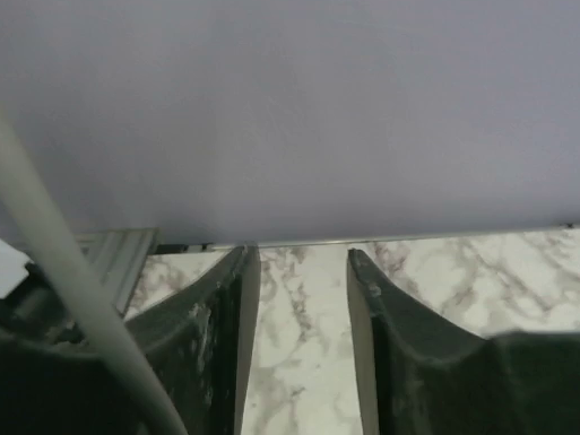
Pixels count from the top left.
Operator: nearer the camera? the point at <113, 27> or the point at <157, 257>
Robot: The point at <113, 27>.
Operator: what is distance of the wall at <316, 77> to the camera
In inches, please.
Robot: 23.4 inches.
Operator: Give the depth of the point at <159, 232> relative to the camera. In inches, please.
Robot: 29.0 inches.
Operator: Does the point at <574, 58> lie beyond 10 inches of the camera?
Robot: Yes.
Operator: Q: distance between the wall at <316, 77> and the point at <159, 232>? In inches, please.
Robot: 14.0 inches.
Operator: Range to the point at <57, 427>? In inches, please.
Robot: 1.8 inches.
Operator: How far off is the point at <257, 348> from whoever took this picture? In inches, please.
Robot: 20.8 inches.
